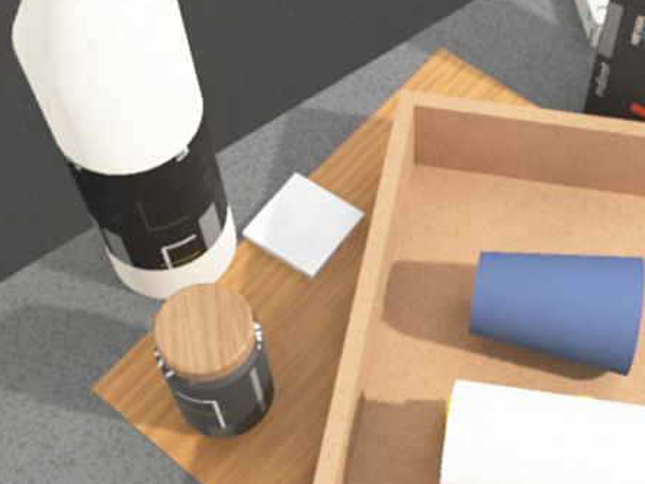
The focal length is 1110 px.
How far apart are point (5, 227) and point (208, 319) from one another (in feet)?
3.17

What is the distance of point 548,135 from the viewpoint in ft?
2.47

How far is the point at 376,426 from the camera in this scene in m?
0.71

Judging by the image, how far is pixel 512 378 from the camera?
726mm

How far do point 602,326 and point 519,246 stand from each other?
121 mm

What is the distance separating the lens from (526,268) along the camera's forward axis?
2.261 feet

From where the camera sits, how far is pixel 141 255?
0.72m

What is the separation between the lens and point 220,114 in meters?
1.62

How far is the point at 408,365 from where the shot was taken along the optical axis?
735 mm

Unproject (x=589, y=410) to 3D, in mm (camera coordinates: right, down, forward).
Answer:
(148, 94, 610)

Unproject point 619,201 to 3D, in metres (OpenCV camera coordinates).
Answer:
(0.215, -0.029, 0.789)

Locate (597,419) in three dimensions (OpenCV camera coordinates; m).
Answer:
(0.152, 0.098, 0.604)

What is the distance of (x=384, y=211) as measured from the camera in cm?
71.3

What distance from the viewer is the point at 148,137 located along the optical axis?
2.036 ft
